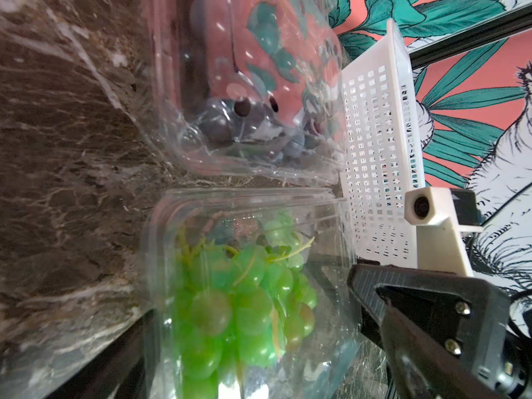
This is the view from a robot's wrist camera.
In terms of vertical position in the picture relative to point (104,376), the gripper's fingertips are further up.
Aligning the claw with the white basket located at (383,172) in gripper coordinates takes 6 in right and 1 in down.
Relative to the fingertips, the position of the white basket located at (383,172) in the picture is higher.
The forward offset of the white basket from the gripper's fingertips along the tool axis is 9 in.
